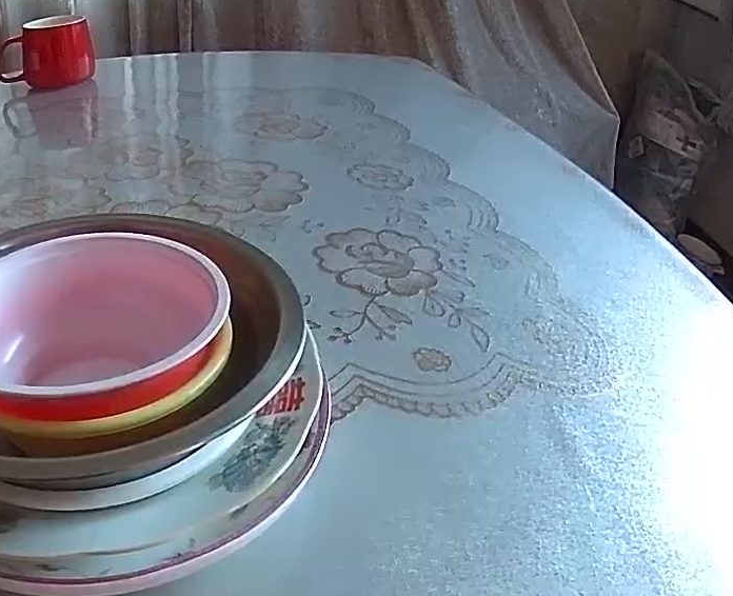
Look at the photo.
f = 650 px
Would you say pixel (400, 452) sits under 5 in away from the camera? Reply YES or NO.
NO.
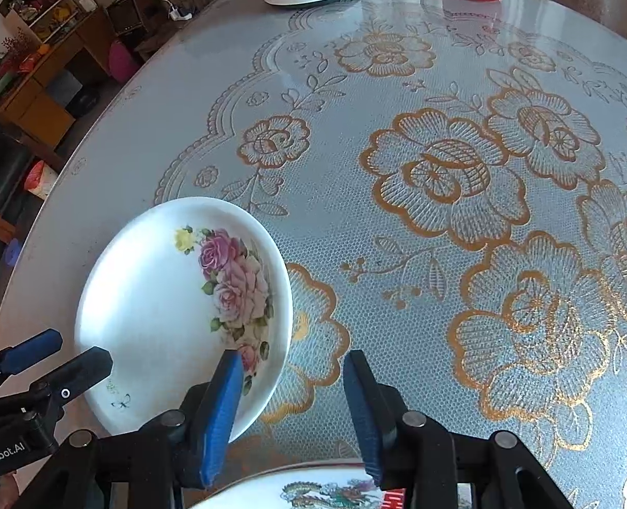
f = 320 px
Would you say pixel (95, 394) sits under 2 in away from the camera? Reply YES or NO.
NO.
